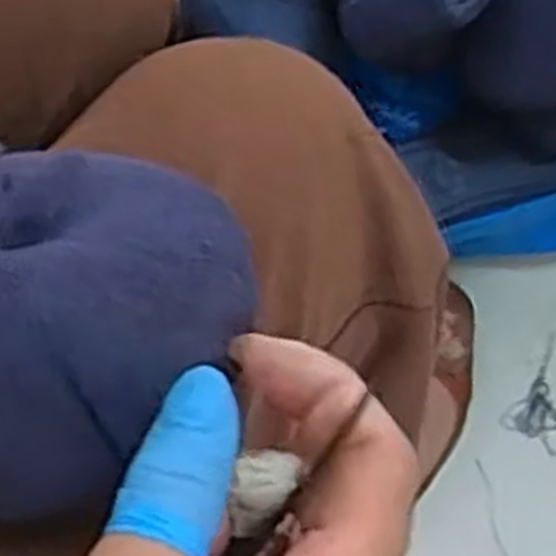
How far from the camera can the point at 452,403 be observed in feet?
2.43

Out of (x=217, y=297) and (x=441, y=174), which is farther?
(x=441, y=174)

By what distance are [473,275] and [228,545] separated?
570 mm

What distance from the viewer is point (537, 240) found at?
2.488 ft

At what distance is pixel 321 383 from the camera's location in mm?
251

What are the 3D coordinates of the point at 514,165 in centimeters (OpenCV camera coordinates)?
(16.3, -7.8, 73.8)

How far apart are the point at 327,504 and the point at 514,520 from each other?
1.895ft

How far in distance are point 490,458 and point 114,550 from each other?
1.960ft

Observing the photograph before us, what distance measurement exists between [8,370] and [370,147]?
0.14 m

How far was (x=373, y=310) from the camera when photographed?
0.36m

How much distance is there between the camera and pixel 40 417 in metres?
0.25

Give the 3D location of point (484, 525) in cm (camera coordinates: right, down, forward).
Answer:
(14.2, 16.9, 77.1)

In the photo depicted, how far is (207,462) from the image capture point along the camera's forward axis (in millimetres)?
230

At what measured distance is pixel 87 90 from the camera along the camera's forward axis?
0.34 m

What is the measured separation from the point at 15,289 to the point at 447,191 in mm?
518

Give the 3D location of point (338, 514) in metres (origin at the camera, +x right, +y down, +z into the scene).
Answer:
(0.012, 0.048, 0.227)

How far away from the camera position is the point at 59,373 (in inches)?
9.70

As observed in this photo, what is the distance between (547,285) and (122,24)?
0.53 metres

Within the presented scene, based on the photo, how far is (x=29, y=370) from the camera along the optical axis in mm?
246
